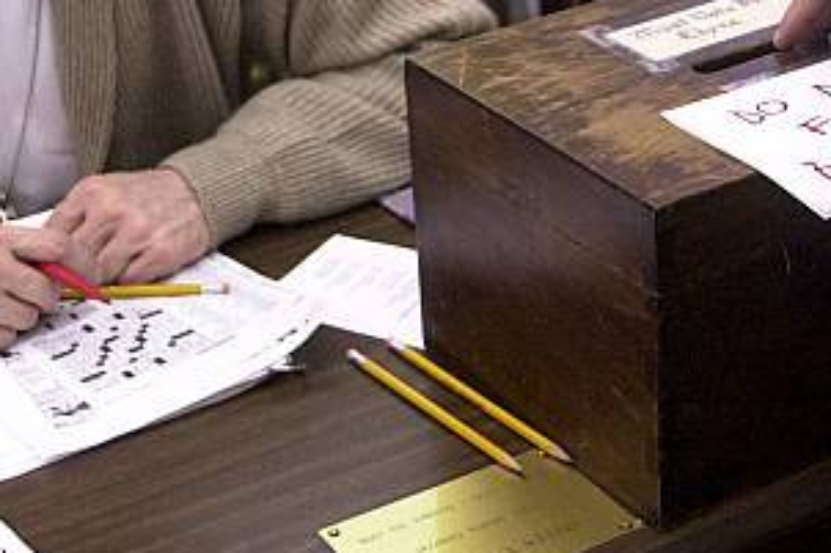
### Find the depth of the gold nameplate. Answer in meters.
About 2.23 metres.

### Work out how far the gold nameplate at (474, 535) is from the red pencil at (61, 273). Answer in meters.
About 0.49 metres.

